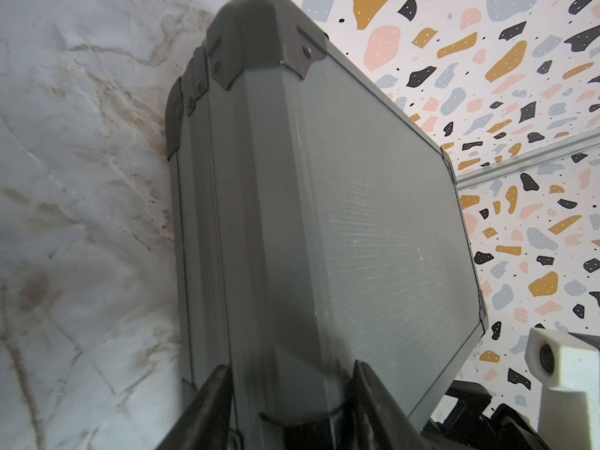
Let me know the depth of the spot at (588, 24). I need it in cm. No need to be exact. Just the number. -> 37
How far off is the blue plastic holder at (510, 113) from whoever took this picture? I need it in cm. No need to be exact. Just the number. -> Blue plastic holder not visible.
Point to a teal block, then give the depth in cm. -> No teal block in view.
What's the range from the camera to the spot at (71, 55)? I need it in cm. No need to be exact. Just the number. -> 14
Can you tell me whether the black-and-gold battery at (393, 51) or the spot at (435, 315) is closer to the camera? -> No black-and-gold battery in this image.
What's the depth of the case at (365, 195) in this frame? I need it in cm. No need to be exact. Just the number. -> 13
